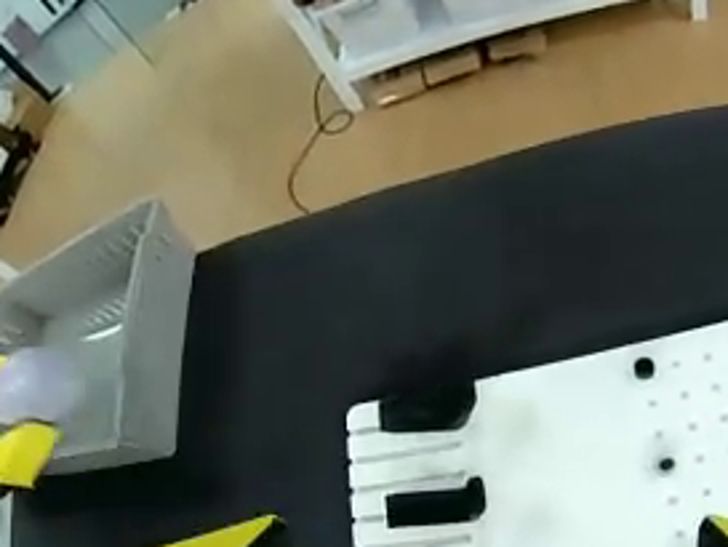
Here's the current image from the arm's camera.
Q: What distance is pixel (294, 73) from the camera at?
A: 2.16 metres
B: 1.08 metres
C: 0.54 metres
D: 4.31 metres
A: A
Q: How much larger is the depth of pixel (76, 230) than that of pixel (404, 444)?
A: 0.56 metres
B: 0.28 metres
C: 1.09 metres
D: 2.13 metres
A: D
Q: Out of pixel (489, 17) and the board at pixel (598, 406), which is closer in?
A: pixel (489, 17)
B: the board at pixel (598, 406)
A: B
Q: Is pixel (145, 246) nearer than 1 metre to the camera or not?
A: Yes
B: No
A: A
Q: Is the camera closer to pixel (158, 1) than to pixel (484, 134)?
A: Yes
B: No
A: B
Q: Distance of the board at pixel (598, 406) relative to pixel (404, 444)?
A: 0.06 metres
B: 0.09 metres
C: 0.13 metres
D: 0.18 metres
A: C
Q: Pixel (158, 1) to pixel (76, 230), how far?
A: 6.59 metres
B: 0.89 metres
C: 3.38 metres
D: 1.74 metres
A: D
